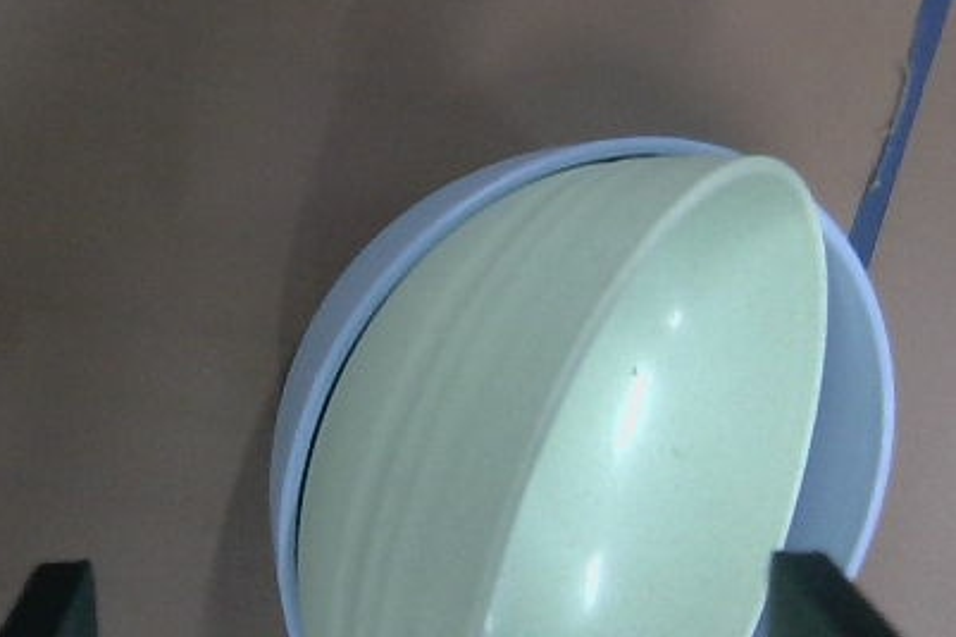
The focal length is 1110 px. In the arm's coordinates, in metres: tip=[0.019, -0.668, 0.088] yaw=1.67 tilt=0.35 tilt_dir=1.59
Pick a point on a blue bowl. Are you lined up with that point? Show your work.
Blue bowl: pixel (337, 368)
Spot straight below the gripper: (423, 582)
Error right in the picture ≈ -0.001 m
Error up in the picture ≈ 0.022 m
Picture right, in the arm's axes = (cos(yaw), sin(yaw)) = (cos(1.67), sin(1.67)) = (-0.099, 0.995)
Picture up, in the arm's axes = (-sin(yaw), cos(yaw)) = (-0.995, -0.099)
Move = error right * picture right + error up * picture up = -0.001 * (-0.099, 0.995) + 0.022 * (-0.995, -0.099) = (-0.022, -0.003) m
New position = tip + move = (0.019, -0.668) + (-0.022, -0.003) = (-0.003, -0.671) m
Distance to move = sqrt((-0.022)^2 + (-0.003)^2) = 0.022 m
Lined up (within 0.02 m)? 0.022 >= 0.02, so no
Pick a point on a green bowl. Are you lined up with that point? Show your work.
Green bowl: pixel (592, 471)
Spot straight below the gripper: (423, 582)
Error right in the picture ≈ 0.073 m
Error up in the picture ≈ -0.022 m (measured parallel to the ground, though from here the point appears above the landing spot)
Picture right, in the arm's axes = (cos(yaw), sin(yaw)) = (cos(1.67), sin(1.67)) = (-0.099, 0.995)
Picture up, in the arm's axes = (-sin(yaw), cos(yaw)) = (-0.995, -0.099)
Move = error right * picture right + error up * picture up = 0.073 * (-0.099, 0.995) + (-0.022) * (-0.995, -0.099) = (0.015, 0.075) m
New position = tip + move = (0.019, -0.668) + (0.015, 0.075) = (0.034, -0.593) m
Distance to move = sqrt(0.015^2 + 0.075^2) = 0.076 m
Lined up (within 0.02 m)? 0.076 >= 0.02, so no
